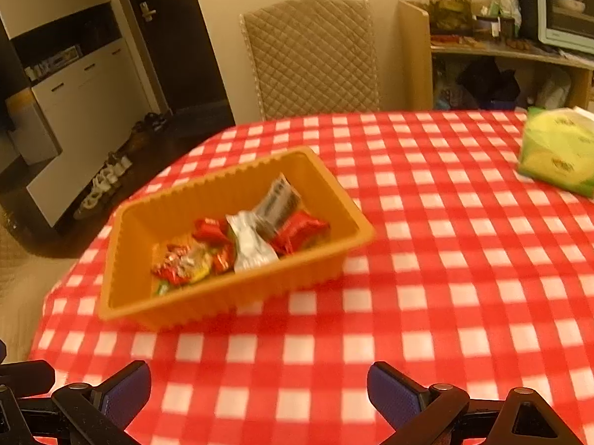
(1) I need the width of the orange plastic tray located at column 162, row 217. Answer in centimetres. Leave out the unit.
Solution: 27.4
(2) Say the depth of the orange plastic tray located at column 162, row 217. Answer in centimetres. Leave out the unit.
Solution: 49.0
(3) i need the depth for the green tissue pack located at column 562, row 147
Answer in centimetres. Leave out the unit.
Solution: 36.3
